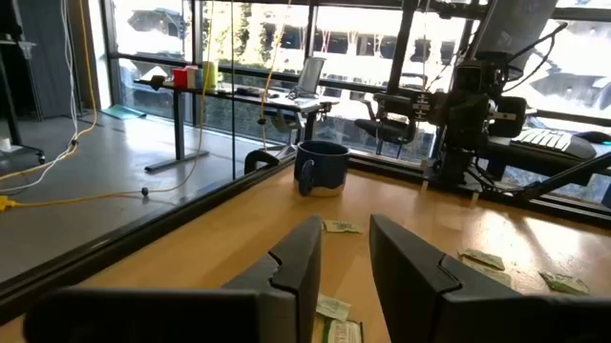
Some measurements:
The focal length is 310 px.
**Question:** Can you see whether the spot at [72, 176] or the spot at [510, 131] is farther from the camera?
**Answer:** spot at [72, 176]

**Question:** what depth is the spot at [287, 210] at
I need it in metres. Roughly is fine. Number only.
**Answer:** 0.5

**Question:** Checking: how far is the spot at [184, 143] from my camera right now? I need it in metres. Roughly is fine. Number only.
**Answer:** 3.6

